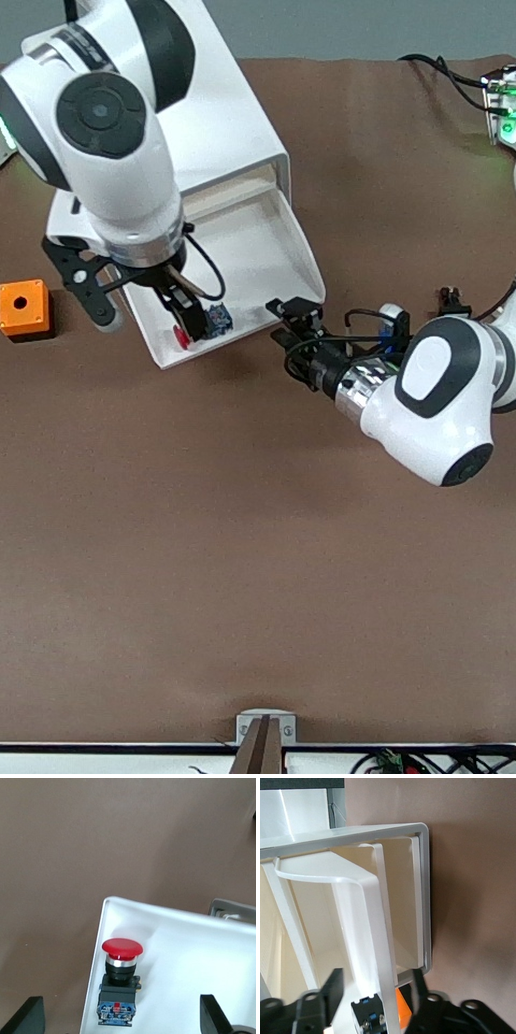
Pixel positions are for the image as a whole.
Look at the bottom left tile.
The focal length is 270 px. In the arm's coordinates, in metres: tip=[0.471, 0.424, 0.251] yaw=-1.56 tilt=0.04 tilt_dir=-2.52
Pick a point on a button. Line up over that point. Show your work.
Button: pixel (119, 981)
Where the gripper would land: (124, 958)
Gap right in the picture ≈ -0.005 m
Gap up in the picture ≈ -0.025 m
Picture right, in the arm's axes = (cos(yaw), sin(yaw)) = (cos(-1.56), sin(-1.56)) = (0.011, -1.000)
Picture up, in the arm's axes = (-sin(yaw), cos(yaw)) = (1.000, 0.011)
Move = gap right × picture right + gap up × picture up = -0.005 × (0.011, -1.000) + (-0.025) × (1.000, 0.011) = (-0.025, 0.005) m
Target = tip + move = (0.471, 0.424) + (-0.025, 0.005) = (0.446, 0.429) m
Length of the move = √((-0.025)² + 0.005²) = 0.025 m
Already lined up (within 0.02 m)? 0.025 ≥ 0.02, so no
